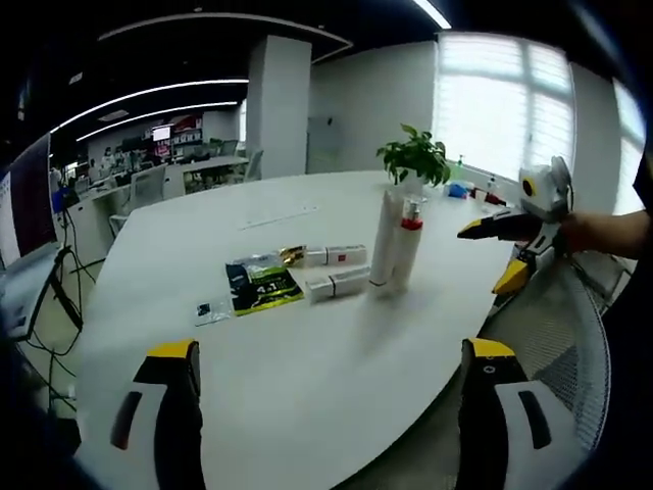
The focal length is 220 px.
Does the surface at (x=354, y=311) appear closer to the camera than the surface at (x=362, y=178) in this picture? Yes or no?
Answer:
Yes
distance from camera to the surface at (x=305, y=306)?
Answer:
Roughly 13.0 inches
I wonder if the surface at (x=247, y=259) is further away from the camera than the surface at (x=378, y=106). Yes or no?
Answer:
No
